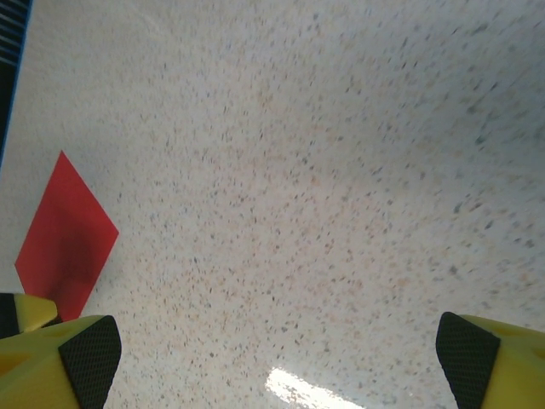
camera range to the thin bright red paper sheet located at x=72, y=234 (inches)	15.9
lateral move to align with the thin bright red paper sheet (inches)	left 9.8
